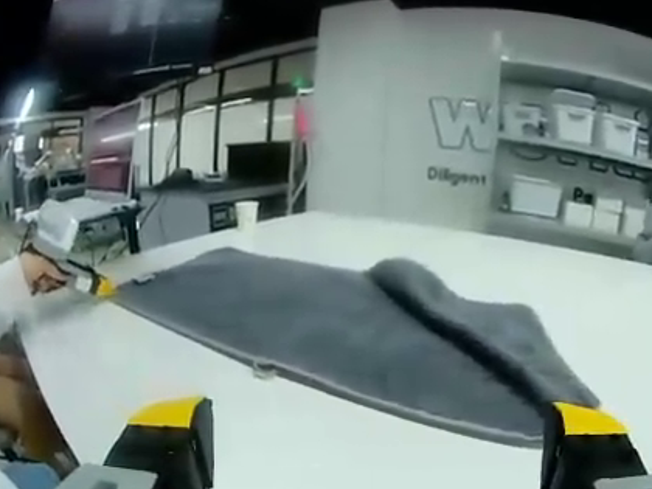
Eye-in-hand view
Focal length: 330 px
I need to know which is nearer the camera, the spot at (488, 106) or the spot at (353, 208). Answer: The spot at (488, 106)
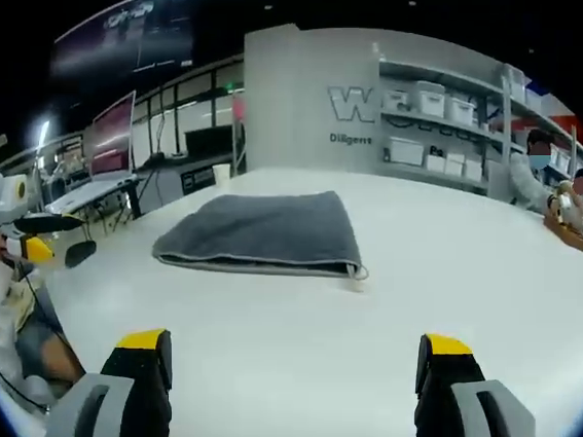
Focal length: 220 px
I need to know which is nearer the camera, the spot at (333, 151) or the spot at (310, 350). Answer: The spot at (310, 350)
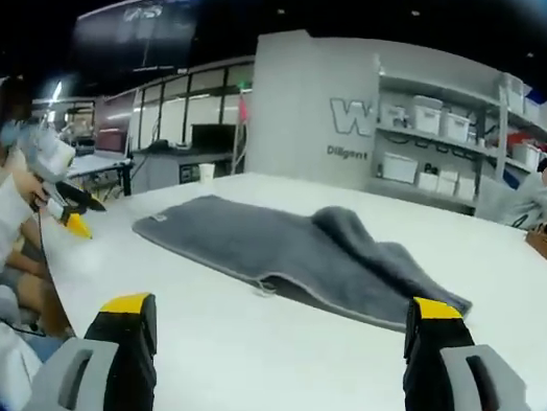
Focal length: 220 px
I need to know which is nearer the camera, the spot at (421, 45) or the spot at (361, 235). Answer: The spot at (361, 235)
